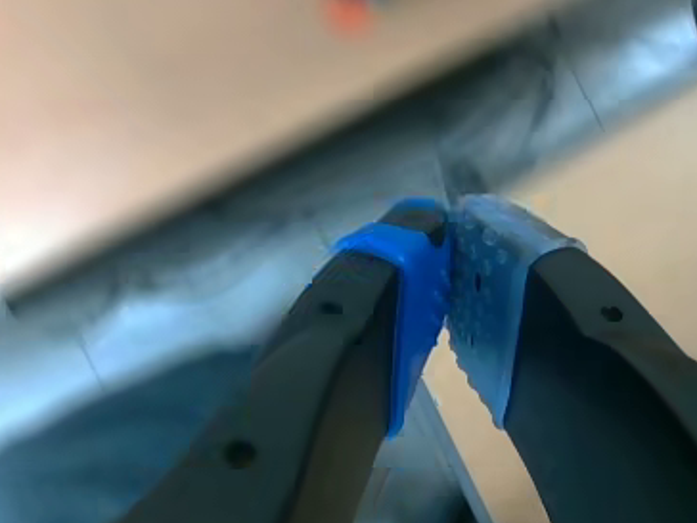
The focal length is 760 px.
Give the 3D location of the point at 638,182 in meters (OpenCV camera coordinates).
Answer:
(0.158, -0.043, 0.400)

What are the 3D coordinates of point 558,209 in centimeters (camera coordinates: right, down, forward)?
(11.5, -2.9, 40.9)

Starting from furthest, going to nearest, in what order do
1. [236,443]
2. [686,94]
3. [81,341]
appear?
[81,341]
[686,94]
[236,443]

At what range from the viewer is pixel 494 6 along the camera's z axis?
416mm

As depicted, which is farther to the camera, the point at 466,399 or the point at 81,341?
the point at 81,341

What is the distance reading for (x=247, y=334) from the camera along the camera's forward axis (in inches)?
49.23

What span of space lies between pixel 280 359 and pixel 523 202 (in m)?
0.345

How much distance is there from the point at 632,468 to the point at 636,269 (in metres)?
0.349

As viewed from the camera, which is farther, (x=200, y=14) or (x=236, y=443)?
(x=200, y=14)

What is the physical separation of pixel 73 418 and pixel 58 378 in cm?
49.0

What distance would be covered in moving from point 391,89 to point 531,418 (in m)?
0.350

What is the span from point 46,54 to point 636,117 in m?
0.352

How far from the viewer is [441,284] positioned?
0.425 feet

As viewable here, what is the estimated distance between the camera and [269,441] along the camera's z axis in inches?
2.86

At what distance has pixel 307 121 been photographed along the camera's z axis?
446mm

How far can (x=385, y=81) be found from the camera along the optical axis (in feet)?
1.424

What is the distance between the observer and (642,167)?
399 mm

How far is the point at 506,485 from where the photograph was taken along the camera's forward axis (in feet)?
1.423

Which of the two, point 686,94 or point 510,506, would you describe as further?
point 510,506

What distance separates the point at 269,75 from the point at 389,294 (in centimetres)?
36.2

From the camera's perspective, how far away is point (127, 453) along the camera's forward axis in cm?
86.1

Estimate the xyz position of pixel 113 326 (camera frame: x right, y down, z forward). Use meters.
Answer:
(-0.389, 0.107, 1.280)

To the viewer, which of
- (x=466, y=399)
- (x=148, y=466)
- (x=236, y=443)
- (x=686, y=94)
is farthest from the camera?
(x=148, y=466)
